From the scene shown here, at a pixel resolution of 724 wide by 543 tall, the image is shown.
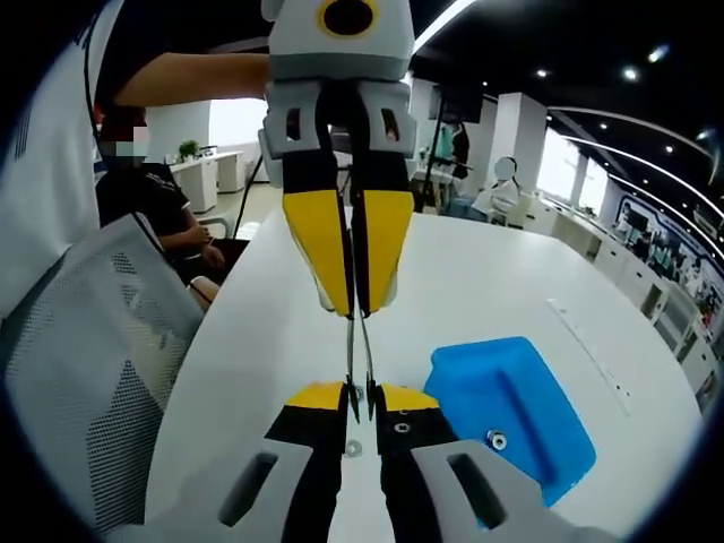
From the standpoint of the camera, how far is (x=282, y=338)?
0.811ft

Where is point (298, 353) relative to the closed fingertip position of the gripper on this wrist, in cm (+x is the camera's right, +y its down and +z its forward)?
(-7.4, 1.9, 10.9)

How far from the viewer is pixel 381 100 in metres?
0.104

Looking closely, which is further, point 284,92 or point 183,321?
point 183,321

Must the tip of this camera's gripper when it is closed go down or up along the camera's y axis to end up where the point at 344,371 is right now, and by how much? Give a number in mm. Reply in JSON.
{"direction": "down", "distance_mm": 32}

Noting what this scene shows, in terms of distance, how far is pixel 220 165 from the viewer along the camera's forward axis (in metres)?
3.028

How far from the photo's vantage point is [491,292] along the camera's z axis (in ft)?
1.242

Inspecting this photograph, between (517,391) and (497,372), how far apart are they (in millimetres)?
35

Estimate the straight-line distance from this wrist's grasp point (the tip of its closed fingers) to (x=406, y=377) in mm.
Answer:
113

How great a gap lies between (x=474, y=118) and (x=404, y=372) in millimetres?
1821

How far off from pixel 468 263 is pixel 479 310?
16.3 centimetres

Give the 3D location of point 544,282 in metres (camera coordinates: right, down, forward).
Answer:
(0.419, 0.013, 0.443)

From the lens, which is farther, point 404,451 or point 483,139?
point 483,139

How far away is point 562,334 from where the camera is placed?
29.2 cm

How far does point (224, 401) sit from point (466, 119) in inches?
77.24

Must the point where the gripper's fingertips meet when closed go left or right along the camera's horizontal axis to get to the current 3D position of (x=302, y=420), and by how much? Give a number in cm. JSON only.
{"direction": "left", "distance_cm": 2.6}

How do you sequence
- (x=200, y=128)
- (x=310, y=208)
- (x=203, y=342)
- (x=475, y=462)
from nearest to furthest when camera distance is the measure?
1. (x=475, y=462)
2. (x=310, y=208)
3. (x=203, y=342)
4. (x=200, y=128)

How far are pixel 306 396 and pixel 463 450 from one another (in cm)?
6.6

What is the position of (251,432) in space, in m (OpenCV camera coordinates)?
(-0.094, 0.129, 0.150)

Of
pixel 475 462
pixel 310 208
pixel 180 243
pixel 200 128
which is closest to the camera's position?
pixel 475 462

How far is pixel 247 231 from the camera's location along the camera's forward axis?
2118mm

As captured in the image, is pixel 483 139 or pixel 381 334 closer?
pixel 381 334

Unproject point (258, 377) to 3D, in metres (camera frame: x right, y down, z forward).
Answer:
(-0.103, 0.097, 0.200)

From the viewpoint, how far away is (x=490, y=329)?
29.5cm

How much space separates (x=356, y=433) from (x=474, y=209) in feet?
7.249

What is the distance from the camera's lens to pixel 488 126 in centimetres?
334.3

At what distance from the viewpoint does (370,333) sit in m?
0.274
